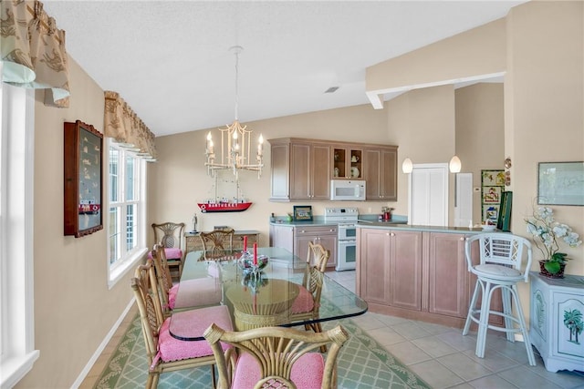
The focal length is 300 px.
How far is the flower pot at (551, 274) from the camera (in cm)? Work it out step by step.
Endpoints: (539, 267), (564, 271)
Physical size ≈ 22.8 cm
Size in pixels = √((564 - 539)² + (271 - 267)²) = 25 px
Depth = focal length · physical size / size in pixels = 300 · 22.8 / 25 = 273.6 cm
